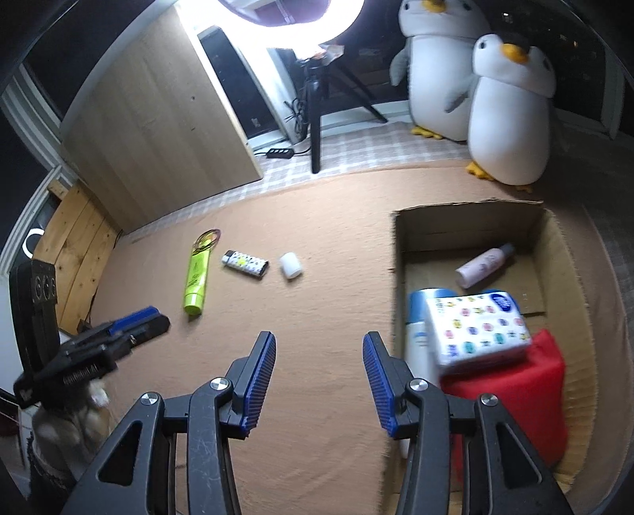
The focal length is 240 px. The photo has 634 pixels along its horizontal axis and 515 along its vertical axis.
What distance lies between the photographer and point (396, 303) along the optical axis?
179 mm

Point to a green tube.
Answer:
(194, 283)

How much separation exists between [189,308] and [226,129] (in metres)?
0.308

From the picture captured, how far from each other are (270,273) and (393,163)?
0.248 m

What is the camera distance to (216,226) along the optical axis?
1.340ft

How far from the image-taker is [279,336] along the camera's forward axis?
0.263 metres

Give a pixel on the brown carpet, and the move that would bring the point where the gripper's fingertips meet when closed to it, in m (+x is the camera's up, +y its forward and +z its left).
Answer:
(325, 317), offset (-0.008, 0.127, -0.006)

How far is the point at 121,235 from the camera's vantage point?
635mm

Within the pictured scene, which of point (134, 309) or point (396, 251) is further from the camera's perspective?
point (134, 309)

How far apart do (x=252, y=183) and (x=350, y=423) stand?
0.431 meters

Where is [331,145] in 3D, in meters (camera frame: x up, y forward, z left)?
(0.245, 0.419, -0.024)

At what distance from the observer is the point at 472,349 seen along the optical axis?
12.8 cm

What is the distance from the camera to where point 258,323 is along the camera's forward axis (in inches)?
11.03

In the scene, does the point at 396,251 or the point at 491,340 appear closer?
the point at 491,340

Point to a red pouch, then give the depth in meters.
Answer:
(511, 391), 0.104 meters

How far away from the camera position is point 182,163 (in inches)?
16.29

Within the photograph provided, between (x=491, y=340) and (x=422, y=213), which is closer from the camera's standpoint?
(x=491, y=340)

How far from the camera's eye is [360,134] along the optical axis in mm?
408

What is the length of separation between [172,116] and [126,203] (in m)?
0.338

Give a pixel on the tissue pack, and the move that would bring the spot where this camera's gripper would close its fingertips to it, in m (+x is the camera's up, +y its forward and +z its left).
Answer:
(478, 332), offset (-0.002, 0.005, -0.105)

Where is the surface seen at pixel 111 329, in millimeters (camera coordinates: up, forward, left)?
(-55, 178, 209)

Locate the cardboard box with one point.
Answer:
(398,253)

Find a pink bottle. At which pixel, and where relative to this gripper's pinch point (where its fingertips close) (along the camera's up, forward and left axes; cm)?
(485, 264), offset (4.6, 6.3, -15.6)
